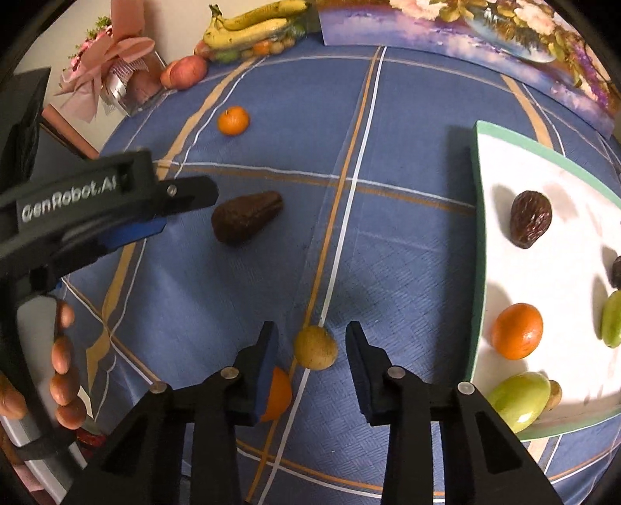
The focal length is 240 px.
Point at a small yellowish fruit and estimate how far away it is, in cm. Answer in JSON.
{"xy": [315, 346], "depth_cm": 12.6}
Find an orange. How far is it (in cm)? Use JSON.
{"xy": [276, 394], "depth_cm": 11.9}
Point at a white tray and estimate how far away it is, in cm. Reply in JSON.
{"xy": [482, 272], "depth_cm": 11.1}
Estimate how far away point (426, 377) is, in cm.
12.3
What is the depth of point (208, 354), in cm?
15.8
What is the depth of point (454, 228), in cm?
14.5
